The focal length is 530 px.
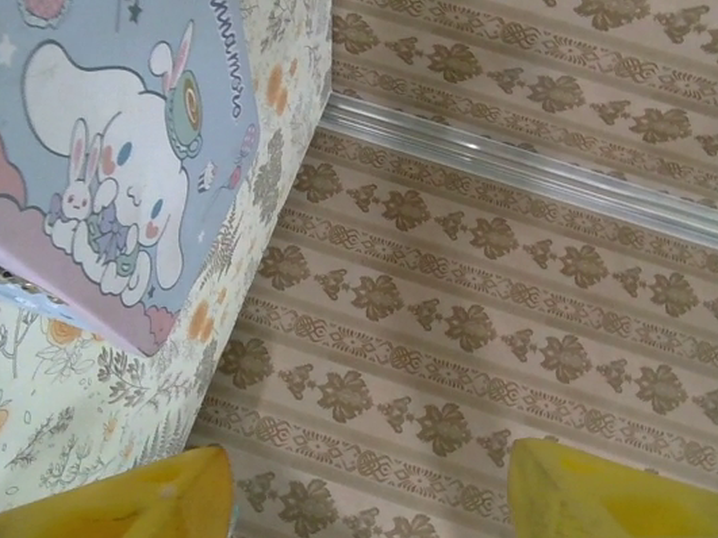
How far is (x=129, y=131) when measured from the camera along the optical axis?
159 millimetres

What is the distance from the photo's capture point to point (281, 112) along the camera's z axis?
1.853 ft

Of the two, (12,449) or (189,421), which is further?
(189,421)

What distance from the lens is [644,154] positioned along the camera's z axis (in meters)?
0.710

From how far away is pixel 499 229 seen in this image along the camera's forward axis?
776 millimetres

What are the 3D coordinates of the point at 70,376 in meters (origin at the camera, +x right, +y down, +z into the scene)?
(-0.173, 0.065, 0.314)

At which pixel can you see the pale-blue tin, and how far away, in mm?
[3,222], 120 mm

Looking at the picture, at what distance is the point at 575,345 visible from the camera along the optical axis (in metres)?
0.723

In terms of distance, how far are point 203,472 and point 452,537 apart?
0.642m

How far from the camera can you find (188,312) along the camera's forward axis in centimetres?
47.9

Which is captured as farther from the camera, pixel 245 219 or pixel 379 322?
pixel 379 322

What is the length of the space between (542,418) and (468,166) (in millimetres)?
377

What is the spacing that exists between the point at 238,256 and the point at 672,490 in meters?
0.533

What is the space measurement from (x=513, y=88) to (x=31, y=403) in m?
0.626

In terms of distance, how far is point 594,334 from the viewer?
0.730 m

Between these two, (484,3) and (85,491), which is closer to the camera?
(85,491)

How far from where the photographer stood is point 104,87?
0.141 meters

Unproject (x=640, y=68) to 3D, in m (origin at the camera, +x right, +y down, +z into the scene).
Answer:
(0.316, -0.226, 0.589)
